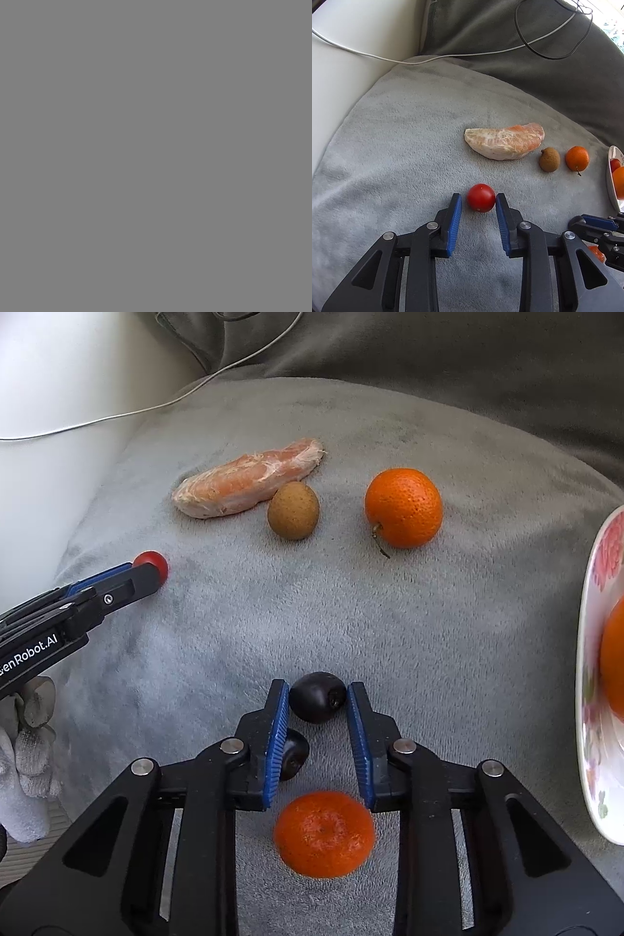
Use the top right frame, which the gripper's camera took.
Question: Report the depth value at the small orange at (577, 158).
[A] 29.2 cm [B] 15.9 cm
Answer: [B]

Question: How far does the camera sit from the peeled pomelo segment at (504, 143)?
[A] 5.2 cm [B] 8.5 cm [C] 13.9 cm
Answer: [C]

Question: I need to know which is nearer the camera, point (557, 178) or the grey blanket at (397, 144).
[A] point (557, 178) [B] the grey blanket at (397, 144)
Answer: [B]

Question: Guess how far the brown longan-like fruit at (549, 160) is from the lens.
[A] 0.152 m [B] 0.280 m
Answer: [A]

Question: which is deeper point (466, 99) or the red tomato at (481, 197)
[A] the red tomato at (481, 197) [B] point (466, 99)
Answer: [B]

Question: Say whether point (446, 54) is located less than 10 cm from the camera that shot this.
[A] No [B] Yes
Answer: [A]

